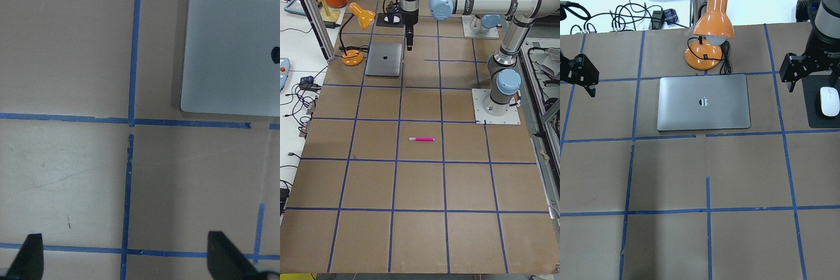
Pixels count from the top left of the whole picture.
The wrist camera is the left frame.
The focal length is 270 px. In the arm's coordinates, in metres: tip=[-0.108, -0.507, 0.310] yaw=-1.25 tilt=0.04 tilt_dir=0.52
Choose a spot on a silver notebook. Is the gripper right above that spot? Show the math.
Silver notebook: pixel (235, 54)
Where the gripper would land: (112, 160)
Error right in the image ~ 0.206 m
Error up in the image ~ 0.172 m
Image right, in the arm's axes = (cos(yaw), sin(yaw)) = (cos(-1.25), sin(-1.25)) = (0.315, -0.949)
Image up, in the arm's axes = (-sin(yaw), cos(yaw)) = (0.949, 0.315)
Move = error right * image right + error up * image up = 0.206 * (0.315, -0.949) + 0.172 * (0.949, 0.315) = (0.228, -0.141) m
Target = tip + move = (-0.108, -0.507) + (0.228, -0.141) = (0.120, -0.648) m
Distance to move = sqrt(0.228**2 + (-0.141)**2) = 0.268 m
Lined up (within 0.02 m)? 0.268 >= 0.02, so no
